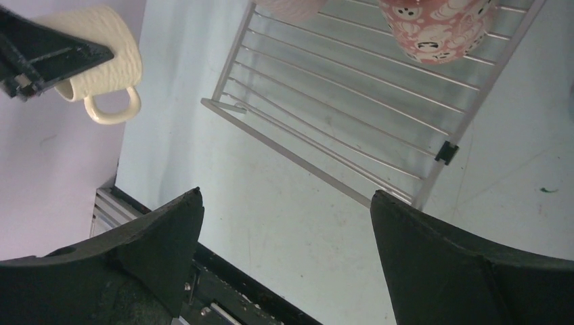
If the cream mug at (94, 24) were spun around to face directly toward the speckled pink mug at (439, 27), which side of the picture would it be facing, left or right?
Right
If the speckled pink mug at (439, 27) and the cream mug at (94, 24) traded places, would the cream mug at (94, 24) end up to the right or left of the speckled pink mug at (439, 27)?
Right
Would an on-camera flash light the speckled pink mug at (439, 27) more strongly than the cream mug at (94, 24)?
Yes
